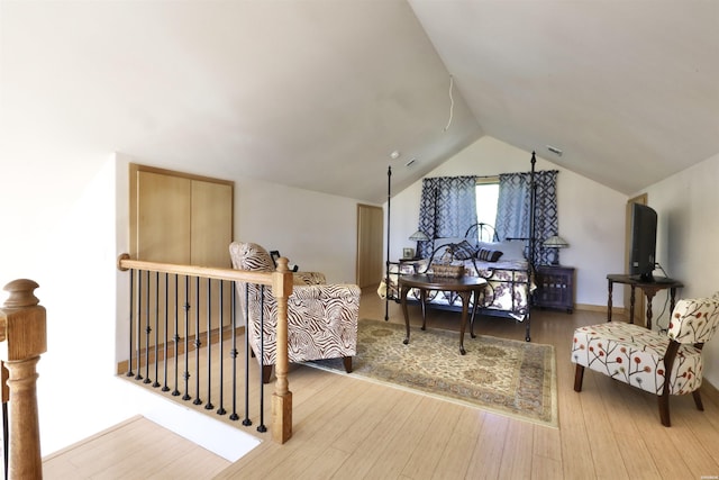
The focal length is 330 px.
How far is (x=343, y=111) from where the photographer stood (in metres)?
3.41

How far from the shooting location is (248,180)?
3.83 m

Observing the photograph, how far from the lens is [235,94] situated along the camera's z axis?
8.54 feet

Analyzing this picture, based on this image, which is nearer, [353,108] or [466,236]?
[353,108]

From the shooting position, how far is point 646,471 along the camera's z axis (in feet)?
5.23

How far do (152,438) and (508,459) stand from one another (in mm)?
2236

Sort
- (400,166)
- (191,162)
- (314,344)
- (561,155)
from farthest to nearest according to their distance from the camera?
1. (400,166)
2. (561,155)
3. (191,162)
4. (314,344)

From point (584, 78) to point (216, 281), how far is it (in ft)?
11.9

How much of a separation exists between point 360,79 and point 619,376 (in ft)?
9.93

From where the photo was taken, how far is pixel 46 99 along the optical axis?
2.04 metres

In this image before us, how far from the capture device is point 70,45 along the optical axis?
183 centimetres

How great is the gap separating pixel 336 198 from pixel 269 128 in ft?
7.47

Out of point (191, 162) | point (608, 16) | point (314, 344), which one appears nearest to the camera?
point (608, 16)

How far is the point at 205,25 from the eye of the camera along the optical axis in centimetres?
200

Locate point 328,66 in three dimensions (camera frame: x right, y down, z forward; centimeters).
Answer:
(-25, -142, 274)

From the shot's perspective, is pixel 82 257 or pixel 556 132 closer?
pixel 82 257

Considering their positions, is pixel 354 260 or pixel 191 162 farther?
pixel 354 260

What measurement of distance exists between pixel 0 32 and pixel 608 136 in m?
4.26

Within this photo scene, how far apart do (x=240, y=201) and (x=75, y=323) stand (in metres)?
1.81

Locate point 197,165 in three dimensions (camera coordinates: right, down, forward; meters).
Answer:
(-1.57, -0.72, 3.22)

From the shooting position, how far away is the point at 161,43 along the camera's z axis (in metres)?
2.00

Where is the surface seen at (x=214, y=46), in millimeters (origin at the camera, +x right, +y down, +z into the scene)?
(-940, -1249, 2148)

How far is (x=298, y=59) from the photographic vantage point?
2.54 meters
